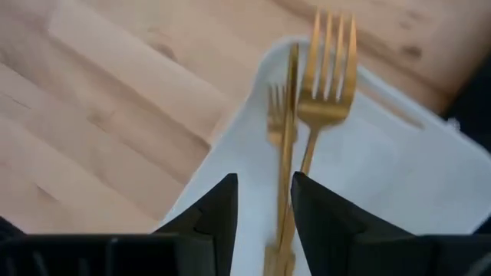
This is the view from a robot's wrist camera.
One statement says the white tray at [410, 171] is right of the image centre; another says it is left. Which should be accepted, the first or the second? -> The first
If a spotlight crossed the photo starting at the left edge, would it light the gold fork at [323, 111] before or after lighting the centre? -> After
